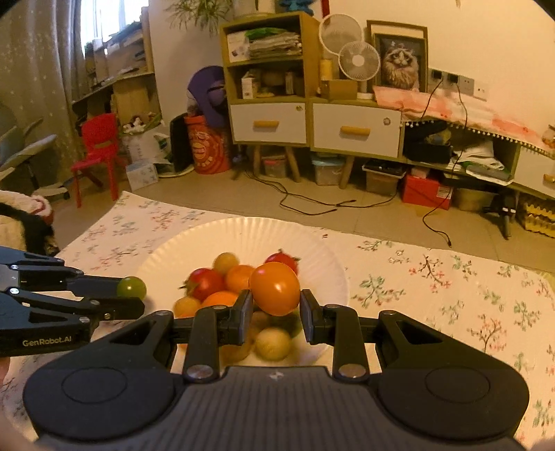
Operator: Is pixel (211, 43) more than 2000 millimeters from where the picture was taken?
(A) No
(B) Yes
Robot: (A) No
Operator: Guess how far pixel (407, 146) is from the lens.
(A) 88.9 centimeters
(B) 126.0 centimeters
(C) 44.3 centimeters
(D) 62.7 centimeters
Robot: (A) 88.9 centimeters
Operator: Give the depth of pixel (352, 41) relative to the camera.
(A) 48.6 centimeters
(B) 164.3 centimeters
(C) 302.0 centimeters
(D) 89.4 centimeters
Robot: (D) 89.4 centimeters
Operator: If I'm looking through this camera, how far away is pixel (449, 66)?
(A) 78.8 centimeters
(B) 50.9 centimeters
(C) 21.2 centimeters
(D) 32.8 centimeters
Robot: (A) 78.8 centimeters
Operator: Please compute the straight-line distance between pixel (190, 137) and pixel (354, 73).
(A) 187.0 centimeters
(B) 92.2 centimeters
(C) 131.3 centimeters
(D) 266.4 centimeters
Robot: (B) 92.2 centimeters
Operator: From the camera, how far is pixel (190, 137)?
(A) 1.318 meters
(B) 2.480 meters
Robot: (A) 1.318 meters
